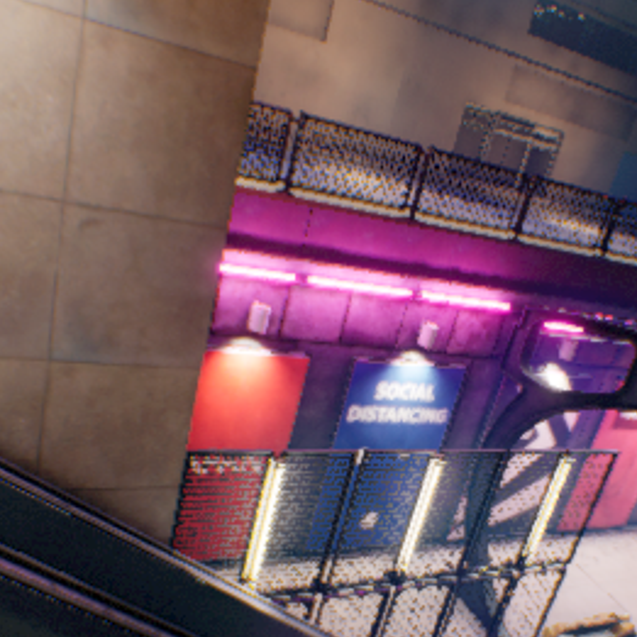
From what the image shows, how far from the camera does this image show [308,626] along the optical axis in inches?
413

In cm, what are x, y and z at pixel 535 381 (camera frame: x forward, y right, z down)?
(1433, 413, 125)

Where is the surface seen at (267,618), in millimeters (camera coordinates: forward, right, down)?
(9654, -643, 3883)

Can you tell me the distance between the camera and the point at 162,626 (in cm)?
691

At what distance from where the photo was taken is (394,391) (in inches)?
596

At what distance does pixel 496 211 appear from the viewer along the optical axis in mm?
30321

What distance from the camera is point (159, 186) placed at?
779 cm

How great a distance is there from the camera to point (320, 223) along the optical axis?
13417 millimetres

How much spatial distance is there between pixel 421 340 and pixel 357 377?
1380 mm

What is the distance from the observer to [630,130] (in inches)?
1664

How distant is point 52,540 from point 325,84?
96.1ft

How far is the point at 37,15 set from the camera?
697cm

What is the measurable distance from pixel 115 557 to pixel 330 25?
1154 inches

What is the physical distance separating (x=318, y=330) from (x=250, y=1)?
23.6ft

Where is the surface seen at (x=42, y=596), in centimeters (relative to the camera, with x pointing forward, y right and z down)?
(596, -207, 215)

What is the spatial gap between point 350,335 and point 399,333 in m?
1.04

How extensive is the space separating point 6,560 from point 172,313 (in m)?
3.03

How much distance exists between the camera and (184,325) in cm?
836

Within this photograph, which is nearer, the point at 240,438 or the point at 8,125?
the point at 8,125
